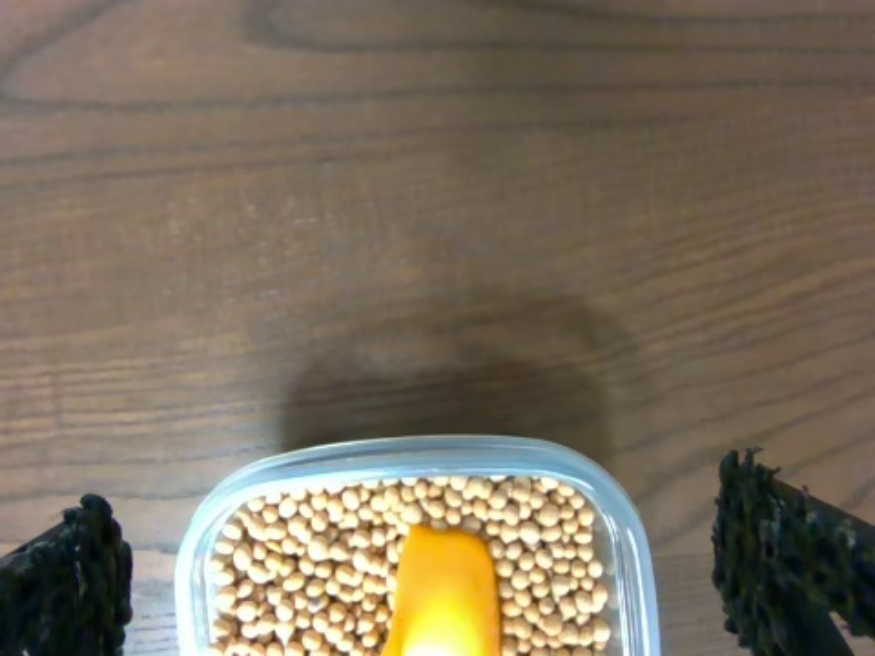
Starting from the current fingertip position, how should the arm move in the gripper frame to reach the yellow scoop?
Right: 15 mm, then down: 92 mm, then forward: 57 mm.
